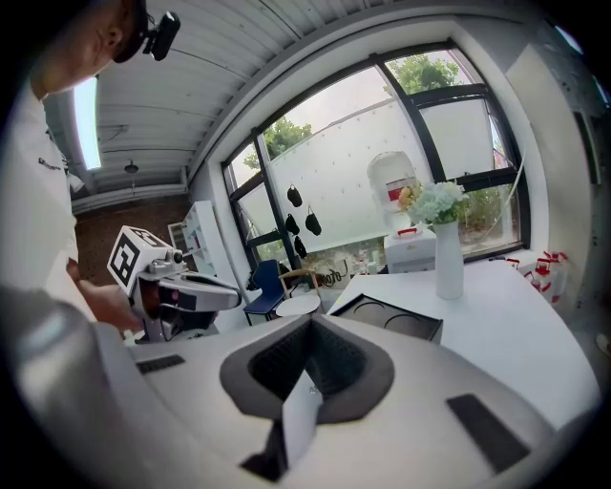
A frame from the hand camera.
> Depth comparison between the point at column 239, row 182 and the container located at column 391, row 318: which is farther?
point at column 239, row 182
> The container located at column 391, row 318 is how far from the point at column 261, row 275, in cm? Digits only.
164.6
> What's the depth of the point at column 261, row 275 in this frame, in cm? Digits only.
171.5
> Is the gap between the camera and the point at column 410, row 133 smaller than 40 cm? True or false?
False.
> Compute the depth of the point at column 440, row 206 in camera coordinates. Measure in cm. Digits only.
26.0
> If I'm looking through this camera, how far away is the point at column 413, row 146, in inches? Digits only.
37.5
